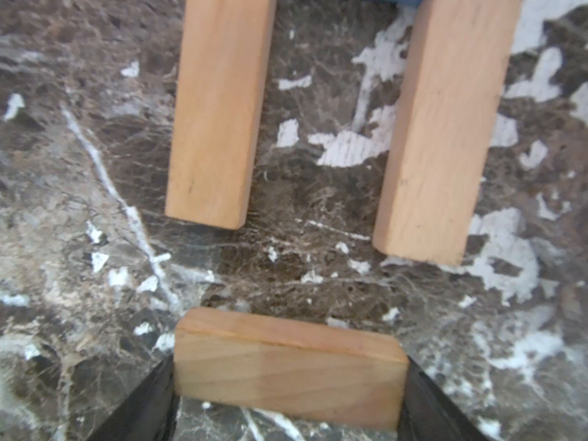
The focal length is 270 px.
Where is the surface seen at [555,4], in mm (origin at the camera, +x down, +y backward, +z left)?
(-66, -90, -85)

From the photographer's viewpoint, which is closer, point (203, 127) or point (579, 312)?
point (203, 127)

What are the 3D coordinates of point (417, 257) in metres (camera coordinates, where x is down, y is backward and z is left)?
(0.011, -0.085, -0.039)

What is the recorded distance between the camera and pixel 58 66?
0.093 meters

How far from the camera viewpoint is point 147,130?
0.312 feet

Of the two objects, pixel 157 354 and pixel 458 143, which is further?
pixel 157 354

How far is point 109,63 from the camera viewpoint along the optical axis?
0.092m

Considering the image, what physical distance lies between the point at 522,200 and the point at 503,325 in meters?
0.044

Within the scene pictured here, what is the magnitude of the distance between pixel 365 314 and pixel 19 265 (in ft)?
0.454

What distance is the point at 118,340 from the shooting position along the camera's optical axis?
0.105m

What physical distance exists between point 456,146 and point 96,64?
0.124 meters

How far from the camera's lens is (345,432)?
10.8 cm

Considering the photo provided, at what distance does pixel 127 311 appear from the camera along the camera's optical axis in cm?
10.4

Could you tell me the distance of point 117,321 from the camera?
4.10 inches

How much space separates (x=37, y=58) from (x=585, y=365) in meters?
0.229

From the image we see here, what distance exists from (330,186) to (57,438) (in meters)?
0.154

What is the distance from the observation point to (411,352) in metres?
0.104

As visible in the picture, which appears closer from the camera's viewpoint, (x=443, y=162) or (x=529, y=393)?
(x=443, y=162)

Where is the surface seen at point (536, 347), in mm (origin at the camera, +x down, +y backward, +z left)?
(45, -103, -91)

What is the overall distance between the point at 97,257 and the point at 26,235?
30 millimetres

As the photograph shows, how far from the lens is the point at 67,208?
3.89 inches
